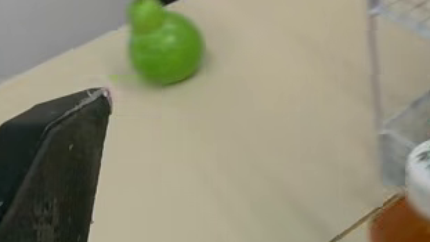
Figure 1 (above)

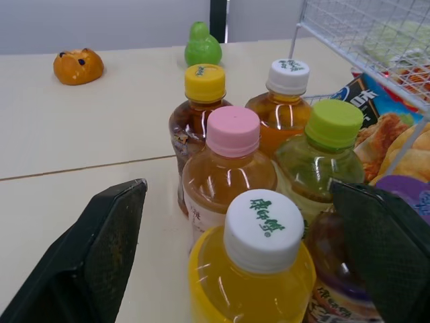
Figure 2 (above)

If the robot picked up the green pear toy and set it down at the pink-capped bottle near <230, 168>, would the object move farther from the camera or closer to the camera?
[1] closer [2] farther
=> [1]
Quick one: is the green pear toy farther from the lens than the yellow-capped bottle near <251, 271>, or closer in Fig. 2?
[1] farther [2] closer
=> [1]
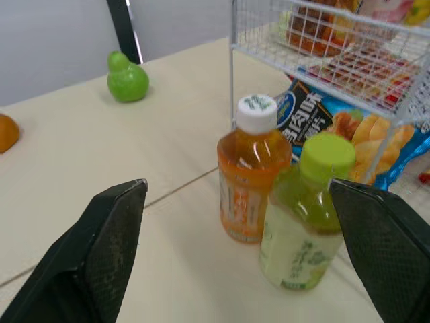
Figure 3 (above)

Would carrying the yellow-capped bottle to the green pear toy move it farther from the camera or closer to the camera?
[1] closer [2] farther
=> [2]
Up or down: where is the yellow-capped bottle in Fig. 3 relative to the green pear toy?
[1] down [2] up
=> [1]
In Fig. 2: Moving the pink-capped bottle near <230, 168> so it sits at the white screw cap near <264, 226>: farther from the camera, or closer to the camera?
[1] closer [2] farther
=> [1]
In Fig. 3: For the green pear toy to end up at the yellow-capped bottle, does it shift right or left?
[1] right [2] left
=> [1]
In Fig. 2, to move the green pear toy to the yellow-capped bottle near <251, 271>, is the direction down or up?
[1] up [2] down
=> [2]
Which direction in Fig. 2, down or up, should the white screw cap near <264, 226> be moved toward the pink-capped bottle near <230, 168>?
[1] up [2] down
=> [1]
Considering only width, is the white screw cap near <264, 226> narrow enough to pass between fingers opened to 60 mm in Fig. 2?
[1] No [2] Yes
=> [2]
